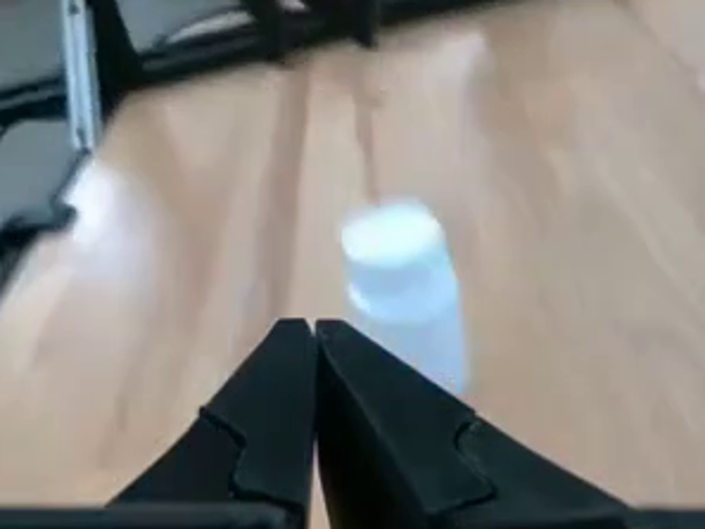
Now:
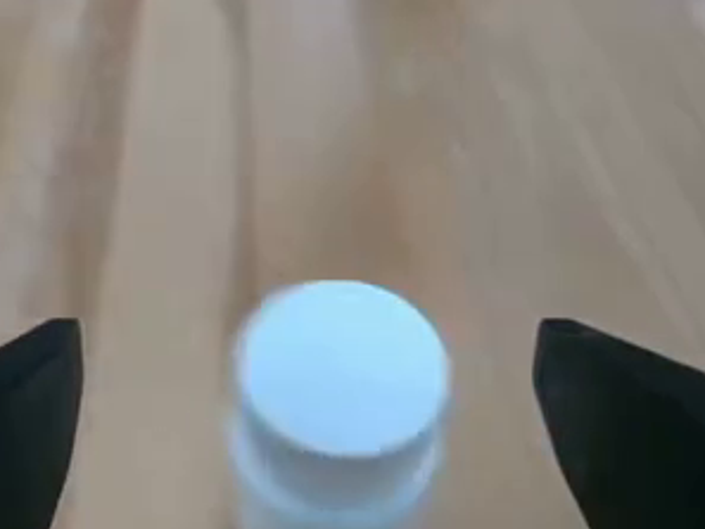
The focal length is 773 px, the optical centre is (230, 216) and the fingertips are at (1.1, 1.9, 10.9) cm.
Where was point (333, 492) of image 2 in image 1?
[390, 294]
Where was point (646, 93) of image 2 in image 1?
[653, 134]
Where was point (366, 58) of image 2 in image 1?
[464, 155]
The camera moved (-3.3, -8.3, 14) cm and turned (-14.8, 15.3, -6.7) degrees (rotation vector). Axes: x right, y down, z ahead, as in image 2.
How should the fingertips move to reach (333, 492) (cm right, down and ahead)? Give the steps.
In image 1: (390, 294)
Lens distortion: small
Corrected for the turn = (390, 294) rotated by (14.8, -15.3, 6.7) degrees = (183, 99)
Shift in y = 99 − 492 = -393 px
Pixels from centre = 99 − 216 = -117 px
Depth = (focal length × move down − pixels from centre × move ahead) / shift = (773 × (-8.3) − (-117) × 14) / (-393) = (-6415.9 − (-1638)) / (-393) = -4777.9 / (-393) = 12.2 cm
Right of the camera = (x − centre x) × depth / focal length = (333 − 230) × 12.2 / 773 = 1.6 cm
Down from the camera = (y − centre y) × depth / focal length = (492 − 216) × 12.2 / 773 = 4.4 cm
Offset = (right, down, depth) − fingertips = (1.6, 4.4, 12.2) − (1.1, 1.9, 10.9) = (0.5, 2.5, 1.3) cm
Would closing now pinch that exact spot? no
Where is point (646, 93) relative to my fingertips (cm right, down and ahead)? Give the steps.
In image 1: (653, 134)
Lens distortion: small
Corrected for the turn = (653, 134) rotated by (14.8, -15.3, 6.7) degrees = (445, -22)
Shift in x = 445 − 646 = -201 px
Pixels from centre = 445 − 230 = 215 px
Depth = (focal length × move right − pixels from centre × move ahead) / shift = (773 × (-3.3) − 215 × 14) / (-201) = (-2550.9 − 3010) / (-201) = -5560.9 / (-201) = 27.7 cm
Right of the camera ≈ 15.1 cm
Down from the camera ≈ -4.4 cm
Offset = (right, down, depth) − fingertips = (15.1, -4.4, 27.7) − (1.1, 1.9, 10.9) = (14.0, -6.3, 16.8) cm
Would closing now pinch that exact spot? no
